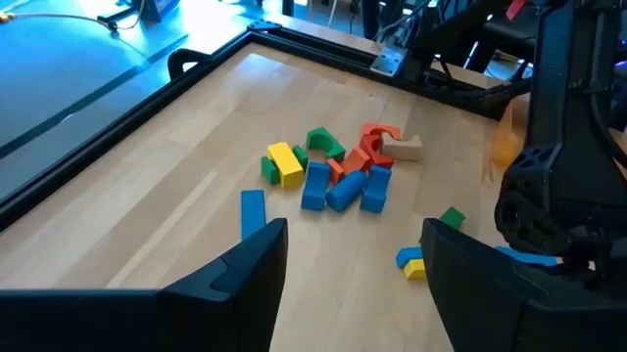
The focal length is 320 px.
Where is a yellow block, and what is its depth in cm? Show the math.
Location: (279, 152)
Edges: (276, 144), (296, 186)
Span in the image = √((296 - 276)² + (186 - 144)²) = 47 px
True span ≈ 6.7 cm
Distance = focal length · true span / span in the image = 320 · 6.7 / 47 = 45.6 cm
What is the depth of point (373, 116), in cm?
57.7
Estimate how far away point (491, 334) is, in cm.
6.8
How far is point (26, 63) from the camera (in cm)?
209.6
